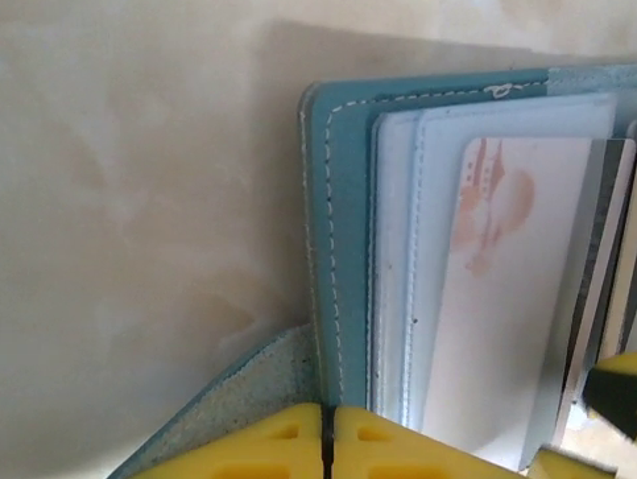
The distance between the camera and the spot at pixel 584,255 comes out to 118 mm.
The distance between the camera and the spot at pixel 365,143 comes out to 81 mm.
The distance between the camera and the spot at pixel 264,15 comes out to 79 mm.
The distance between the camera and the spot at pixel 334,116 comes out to 78 mm.
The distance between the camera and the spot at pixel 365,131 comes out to 81 mm.
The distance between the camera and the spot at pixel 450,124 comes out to 85 mm.
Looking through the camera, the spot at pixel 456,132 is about 86 mm away.
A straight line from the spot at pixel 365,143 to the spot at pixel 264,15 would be 25 mm long.
